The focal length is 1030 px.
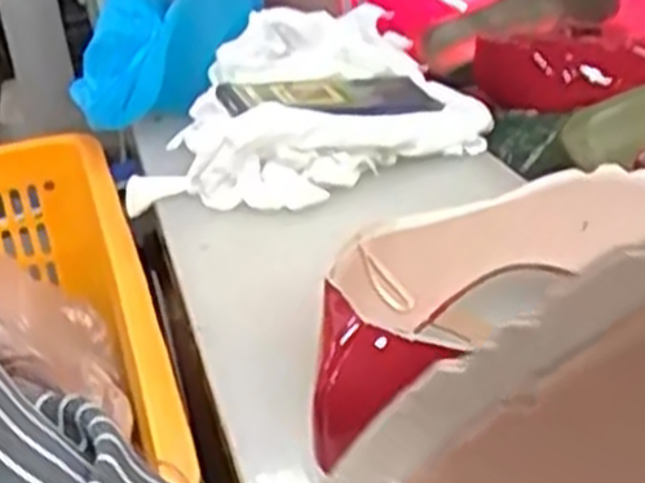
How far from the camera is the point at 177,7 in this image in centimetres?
91.4

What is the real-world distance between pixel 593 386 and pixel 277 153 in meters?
0.66

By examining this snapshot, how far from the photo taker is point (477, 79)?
1060 millimetres

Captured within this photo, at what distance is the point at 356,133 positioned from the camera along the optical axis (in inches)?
29.83

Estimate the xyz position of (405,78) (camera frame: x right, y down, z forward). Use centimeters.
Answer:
(7.2, -14.2, 89.4)

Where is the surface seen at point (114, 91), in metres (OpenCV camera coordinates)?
(-0.182, -0.131, 0.899)

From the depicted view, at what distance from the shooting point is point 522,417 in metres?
0.09

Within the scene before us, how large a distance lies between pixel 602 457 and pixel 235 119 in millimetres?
694

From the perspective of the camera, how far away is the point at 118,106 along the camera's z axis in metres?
0.90

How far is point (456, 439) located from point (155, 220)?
0.69 metres

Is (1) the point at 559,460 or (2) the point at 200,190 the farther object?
(2) the point at 200,190

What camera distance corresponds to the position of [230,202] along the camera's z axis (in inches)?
29.10

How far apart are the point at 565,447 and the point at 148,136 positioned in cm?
91.5

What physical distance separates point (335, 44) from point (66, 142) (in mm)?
292

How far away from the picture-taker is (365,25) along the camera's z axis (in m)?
0.92

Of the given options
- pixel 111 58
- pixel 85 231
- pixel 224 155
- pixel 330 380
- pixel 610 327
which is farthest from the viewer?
pixel 85 231

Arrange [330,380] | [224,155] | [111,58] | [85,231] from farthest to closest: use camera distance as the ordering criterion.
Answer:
1. [85,231]
2. [111,58]
3. [224,155]
4. [330,380]

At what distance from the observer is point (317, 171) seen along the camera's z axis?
2.440 feet

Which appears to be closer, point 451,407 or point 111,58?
point 451,407

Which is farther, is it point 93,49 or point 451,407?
point 93,49

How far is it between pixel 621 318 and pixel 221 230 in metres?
0.64

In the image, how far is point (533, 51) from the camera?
1.04m

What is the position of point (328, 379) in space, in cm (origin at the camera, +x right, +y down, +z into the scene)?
(0.3, 5.9, 43.6)
